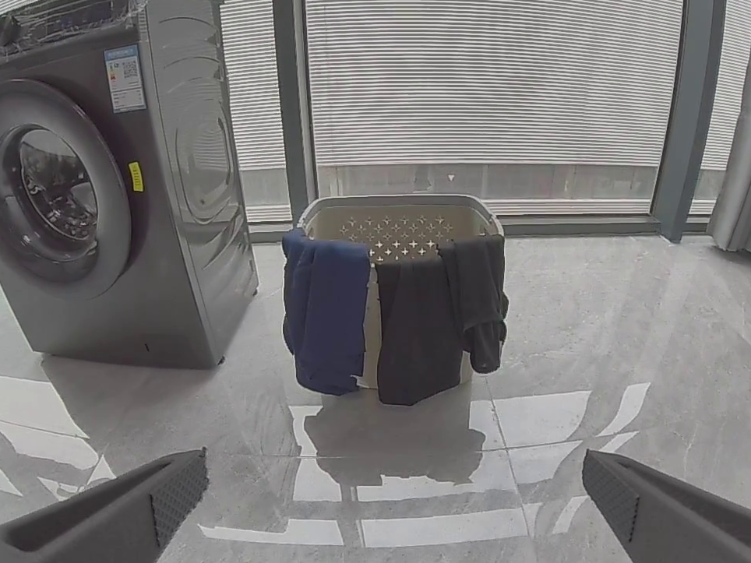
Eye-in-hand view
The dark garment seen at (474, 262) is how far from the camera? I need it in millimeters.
It's roughly 661 mm from the lens.
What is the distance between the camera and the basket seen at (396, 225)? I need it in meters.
0.920 m from the camera.
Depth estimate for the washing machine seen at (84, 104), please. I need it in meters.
0.596 m or so.
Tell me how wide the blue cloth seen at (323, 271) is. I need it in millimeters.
140 mm, roughly.
